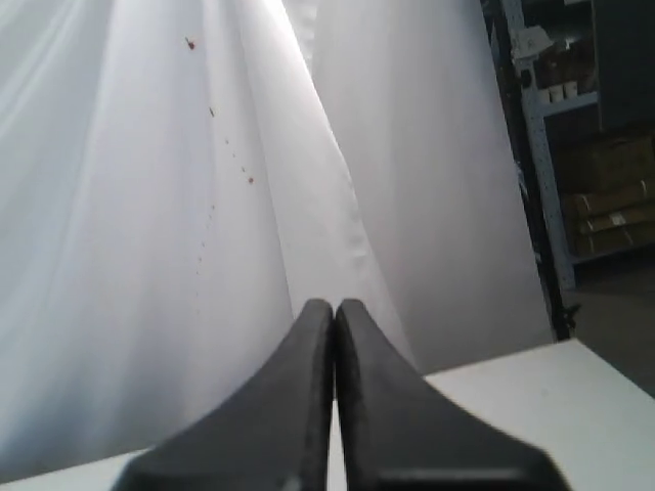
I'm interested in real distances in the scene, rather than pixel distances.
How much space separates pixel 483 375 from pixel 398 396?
651 millimetres

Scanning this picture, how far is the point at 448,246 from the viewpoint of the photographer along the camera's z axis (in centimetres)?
79.8

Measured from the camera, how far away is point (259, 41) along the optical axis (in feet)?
2.433

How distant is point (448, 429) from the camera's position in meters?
0.064

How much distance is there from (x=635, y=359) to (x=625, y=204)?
1195mm

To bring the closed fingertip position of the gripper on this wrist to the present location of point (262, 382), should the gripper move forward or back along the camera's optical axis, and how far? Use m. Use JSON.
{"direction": "back", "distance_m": 0.041}

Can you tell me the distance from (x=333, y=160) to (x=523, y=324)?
15.97 inches

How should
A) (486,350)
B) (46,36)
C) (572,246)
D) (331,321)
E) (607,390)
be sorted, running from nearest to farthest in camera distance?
(331,321), (607,390), (46,36), (486,350), (572,246)

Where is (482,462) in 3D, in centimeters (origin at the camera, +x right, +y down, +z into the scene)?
(1.6, 2.5, 5.4)

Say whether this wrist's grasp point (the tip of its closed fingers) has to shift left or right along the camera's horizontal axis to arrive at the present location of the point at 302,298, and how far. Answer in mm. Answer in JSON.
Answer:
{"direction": "left", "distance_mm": 38}

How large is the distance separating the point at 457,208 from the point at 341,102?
24.8 centimetres

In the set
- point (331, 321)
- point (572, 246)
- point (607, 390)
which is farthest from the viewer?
point (572, 246)

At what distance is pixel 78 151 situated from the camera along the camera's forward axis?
734 mm

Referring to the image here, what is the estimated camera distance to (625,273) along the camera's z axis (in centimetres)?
263.9

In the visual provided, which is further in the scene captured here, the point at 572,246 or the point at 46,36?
the point at 572,246

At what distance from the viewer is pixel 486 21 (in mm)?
768

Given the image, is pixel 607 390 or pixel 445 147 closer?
pixel 607 390

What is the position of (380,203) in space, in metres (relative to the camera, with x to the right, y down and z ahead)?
(0.085, -0.032, 0.791)

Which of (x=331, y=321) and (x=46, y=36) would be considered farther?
(x=46, y=36)

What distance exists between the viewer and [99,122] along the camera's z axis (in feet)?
2.404

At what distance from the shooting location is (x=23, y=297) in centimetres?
73.7

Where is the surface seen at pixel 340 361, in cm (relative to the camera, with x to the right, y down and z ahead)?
(0.3, 2.7, 9.9)

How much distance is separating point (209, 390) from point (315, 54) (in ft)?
1.784

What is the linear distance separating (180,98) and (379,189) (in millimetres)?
326

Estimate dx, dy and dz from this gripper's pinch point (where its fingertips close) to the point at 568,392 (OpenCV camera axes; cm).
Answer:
(27.9, 16.2, 46.9)

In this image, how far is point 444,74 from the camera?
79.6 centimetres

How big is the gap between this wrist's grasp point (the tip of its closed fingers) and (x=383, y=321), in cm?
67.3
